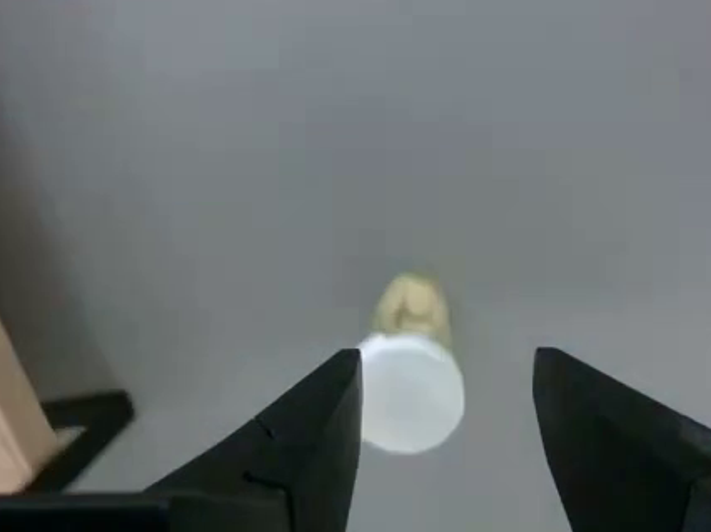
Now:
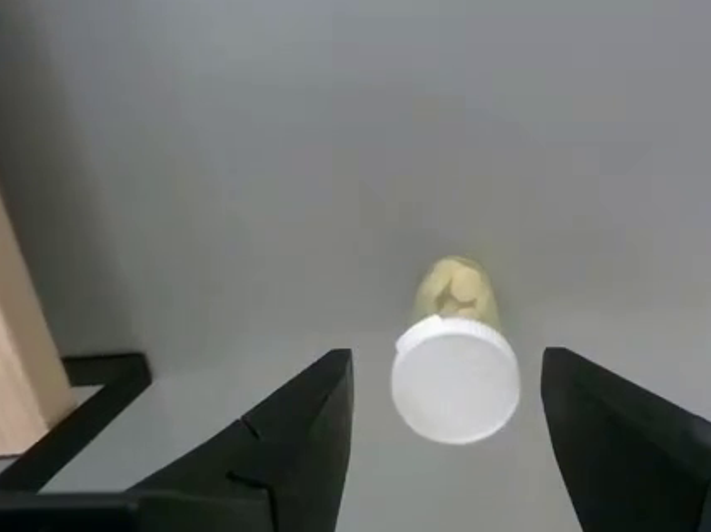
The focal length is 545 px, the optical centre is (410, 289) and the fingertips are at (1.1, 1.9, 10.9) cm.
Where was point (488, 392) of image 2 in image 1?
[436, 405]
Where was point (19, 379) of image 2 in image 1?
[2, 431]
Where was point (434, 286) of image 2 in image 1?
[391, 302]
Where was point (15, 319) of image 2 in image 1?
out of view
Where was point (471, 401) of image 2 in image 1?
[421, 413]
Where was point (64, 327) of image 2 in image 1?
[40, 372]
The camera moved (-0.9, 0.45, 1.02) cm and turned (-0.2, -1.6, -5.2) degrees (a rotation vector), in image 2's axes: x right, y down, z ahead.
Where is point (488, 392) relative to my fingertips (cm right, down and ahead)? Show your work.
Same point in image 1: (436, 405)
Lens distortion: small
With the camera's turn undone = (436, 405) rotated by (0.2, 1.6, 5.2) degrees = (441, 406)
Disparity in x = 441 − 488 = -47 px
Pixels from centre = 441 − 410 = 31 px
Depth = (focal length × move right − pixels from centre × move ahead) / disparity = (545 × (-0.9) − 31 × 1.02) / (-47) = (-490.5 − 31.62) / (-47) = -522.12 / (-47) = 11.1 cm
Right of the camera = (x − centre x) × depth / focal length = (488 − 410) × 11.1 / 545 = 1.6 cm
Down from the camera = (y − centre y) × depth / focal length = (392 − 289) × 11.1 / 545 = 2.1 cm
From the fingertips = (right, down, depth) − fingertips = (1.6, 2.1, 11.1) − (1.1, 1.9, 10.9) = (0.5, 0.2, 0.2) cm
Between the fingers? yes
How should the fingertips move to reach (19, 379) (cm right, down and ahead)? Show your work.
Same point in image 1: (2, 431)
Lens distortion: small
With the camera's turn undone = (2, 431) rotated by (0.2, 1.6, 5.2) degrees = (15, 390)
Disparity in y = 390 − 379 = 11 px
Pixels from centre = 390 − 289 = 101 px
Depth = (focal length × move down − pixels from centre × move ahead) / disparity = (545 × 0.45 − 101 × 1.02) / 11 = (245.25 − 103.02) / 11 = 142.23 / 11 = 12.9 cm
Right of the camera ≈ -9.4 cm
Down from the camera ≈ 2.2 cm
From the fingertips = (right, down, depth) − fingertips = (-9.4, 2.2, 12.9) − (1.1, 1.9, 10.9) = (-10.5, 0.3, 2.0) cm
Between the fingers? no
